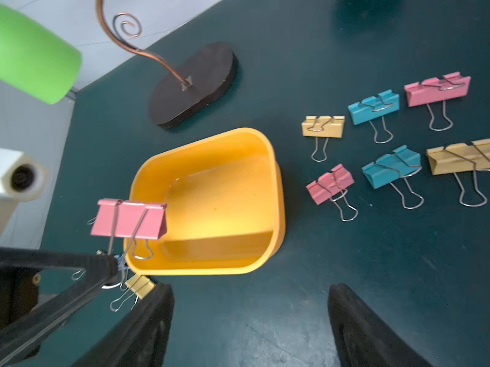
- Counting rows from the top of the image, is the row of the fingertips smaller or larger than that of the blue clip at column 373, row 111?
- The row number is larger for the fingertips.
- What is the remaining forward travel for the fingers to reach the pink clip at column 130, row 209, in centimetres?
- Projected onto the approach axis, the distance from the fingertips to the pink clip at column 130, row 209 comes to 6.8 cm.
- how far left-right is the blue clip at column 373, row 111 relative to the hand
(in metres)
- The left-right offset of the blue clip at column 373, row 111 with respect to the end effector is 0.148 m to the right.
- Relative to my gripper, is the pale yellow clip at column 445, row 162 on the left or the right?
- To center on the pale yellow clip at column 445, row 162, the arm must translate right.
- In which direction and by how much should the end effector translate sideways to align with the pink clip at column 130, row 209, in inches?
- The left/right displacement of the pink clip at column 130, row 209 relative to the tool tip is 3.5 in to the left.
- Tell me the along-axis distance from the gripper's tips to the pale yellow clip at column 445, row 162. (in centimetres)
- Counting only the direction the gripper points, the pale yellow clip at column 445, row 162 is ahead of the jaw tips by 13.6 cm.
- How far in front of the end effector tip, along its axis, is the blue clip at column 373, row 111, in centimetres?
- Ignoring sideways offset, the blue clip at column 373, row 111 is ahead of the fingertips along the gripper's pointing direction by 18.5 cm.
